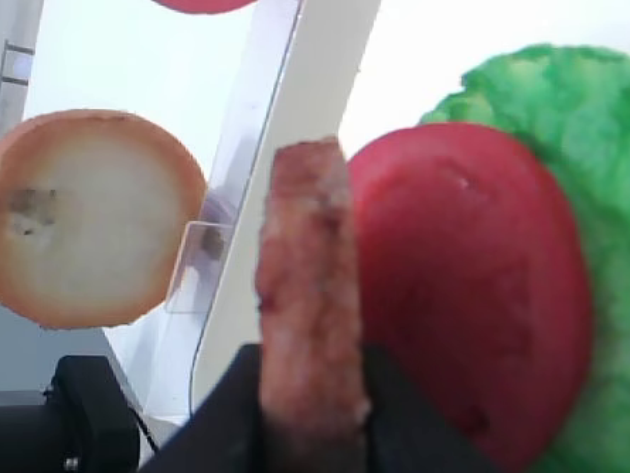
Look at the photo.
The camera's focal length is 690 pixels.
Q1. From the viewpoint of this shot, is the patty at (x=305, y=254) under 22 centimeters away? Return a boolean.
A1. true

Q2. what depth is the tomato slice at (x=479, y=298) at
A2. approx. 14.1 centimeters

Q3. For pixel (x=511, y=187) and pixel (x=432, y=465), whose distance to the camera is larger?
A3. pixel (x=511, y=187)

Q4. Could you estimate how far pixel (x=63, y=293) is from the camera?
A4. approx. 28.5 centimeters

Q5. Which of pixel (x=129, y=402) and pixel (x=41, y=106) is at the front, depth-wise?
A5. pixel (x=129, y=402)

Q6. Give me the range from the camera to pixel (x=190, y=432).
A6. approx. 8.7 centimeters

